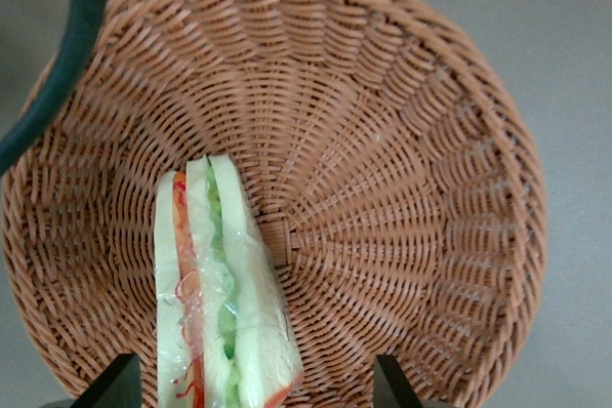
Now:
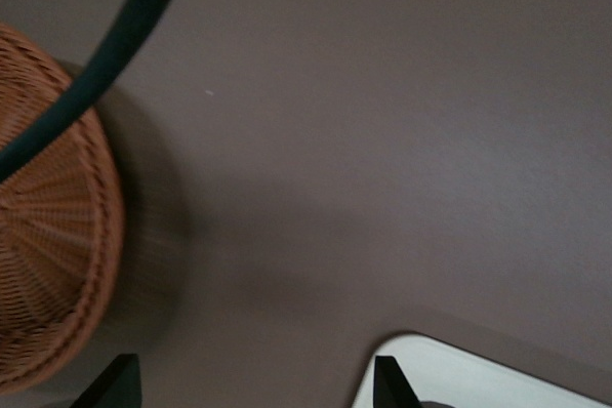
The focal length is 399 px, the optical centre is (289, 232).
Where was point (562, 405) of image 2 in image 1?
out of view
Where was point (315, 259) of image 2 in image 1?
out of view
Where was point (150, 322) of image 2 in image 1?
out of view
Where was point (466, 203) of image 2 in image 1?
out of view
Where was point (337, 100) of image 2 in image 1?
out of view
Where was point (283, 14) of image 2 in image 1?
out of view
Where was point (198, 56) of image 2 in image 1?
out of view
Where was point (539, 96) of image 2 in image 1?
out of view
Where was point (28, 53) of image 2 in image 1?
[483, 86]
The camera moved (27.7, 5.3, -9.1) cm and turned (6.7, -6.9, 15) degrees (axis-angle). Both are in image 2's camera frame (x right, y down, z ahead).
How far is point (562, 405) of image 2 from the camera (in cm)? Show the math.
Same point in image 1: out of view, so can't triangulate
Estimated depth: about 28.9 cm
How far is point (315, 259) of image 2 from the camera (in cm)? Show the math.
Same point in image 1: out of view, so can't triangulate
Estimated depth: about 31.0 cm
